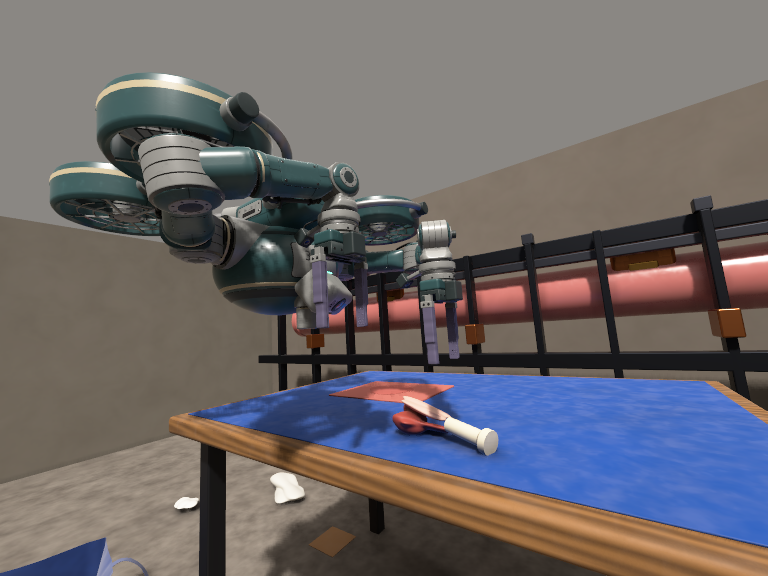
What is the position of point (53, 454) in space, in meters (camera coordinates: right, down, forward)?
(-2.774, 1.398, 2.616)

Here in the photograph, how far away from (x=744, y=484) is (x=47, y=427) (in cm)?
405.6

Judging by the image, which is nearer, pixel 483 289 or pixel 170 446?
pixel 483 289

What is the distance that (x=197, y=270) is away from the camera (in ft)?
12.27

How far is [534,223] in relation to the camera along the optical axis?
252.6 cm

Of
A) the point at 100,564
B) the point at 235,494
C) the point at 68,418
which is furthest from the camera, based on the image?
the point at 68,418

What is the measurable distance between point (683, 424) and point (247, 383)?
14.104 ft

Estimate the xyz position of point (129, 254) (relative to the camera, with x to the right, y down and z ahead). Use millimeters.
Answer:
(-2626, -346, 3217)

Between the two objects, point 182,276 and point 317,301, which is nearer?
point 317,301

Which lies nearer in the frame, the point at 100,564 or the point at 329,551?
the point at 100,564

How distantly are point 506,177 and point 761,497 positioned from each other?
8.793ft

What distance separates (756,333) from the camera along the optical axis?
5.886ft

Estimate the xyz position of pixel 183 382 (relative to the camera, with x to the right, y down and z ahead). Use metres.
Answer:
(-2.230, 1.051, 3.467)

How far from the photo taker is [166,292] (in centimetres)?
344.5

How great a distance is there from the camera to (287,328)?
4.25 metres

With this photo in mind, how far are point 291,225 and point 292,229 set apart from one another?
0.01 meters

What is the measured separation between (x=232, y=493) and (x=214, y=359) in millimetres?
2110

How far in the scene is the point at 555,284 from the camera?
1.78 meters

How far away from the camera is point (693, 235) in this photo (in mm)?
1424

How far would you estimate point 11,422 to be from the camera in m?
2.46

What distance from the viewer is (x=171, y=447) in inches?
116.84

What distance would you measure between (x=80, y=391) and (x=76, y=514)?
4.399 ft

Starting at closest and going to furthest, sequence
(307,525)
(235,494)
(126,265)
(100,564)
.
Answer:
(100,564) → (307,525) → (235,494) → (126,265)
